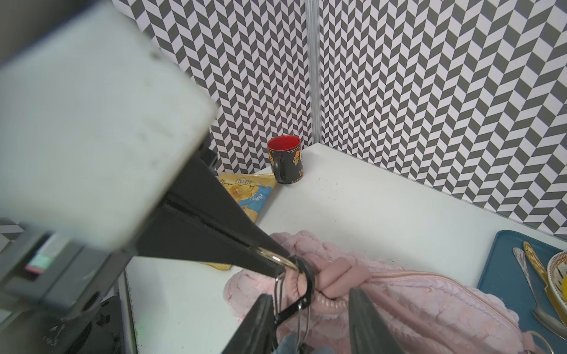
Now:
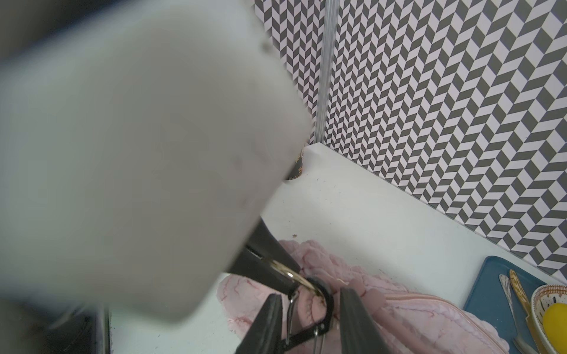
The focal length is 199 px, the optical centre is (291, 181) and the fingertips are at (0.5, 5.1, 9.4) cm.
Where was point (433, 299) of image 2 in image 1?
[429, 275]
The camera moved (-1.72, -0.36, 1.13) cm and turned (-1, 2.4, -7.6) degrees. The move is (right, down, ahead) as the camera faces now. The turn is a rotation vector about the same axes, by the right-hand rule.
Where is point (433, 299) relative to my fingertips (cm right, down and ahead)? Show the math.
Same point in image 1: (429, 275)
Lens distortion: small
Corrected for the turn = (429, 275) rotated by (1, -2.4, 7.6) degrees = (403, 285)
Parallax in x = 403 - 433 = -30 px
Pixels from centre = 403 - 291 = 112 px
Depth = (focal length * move right - pixels from centre * move ahead) / parallax = (199 * (-1.72) - 112 * 1.13) / (-30) = (-342.28 - 126.56) / (-30) = -468.84 / (-30) = 15.6 cm
Right of the camera ~ 11.1 cm
Down from the camera ~ 8.6 cm
From the fingertips = (right, down, depth) - fingertips = (11.1, 8.6, 15.6) - (0.5, 5.1, 9.4) = (10.6, 3.5, 6.2) cm
Between the fingers? no
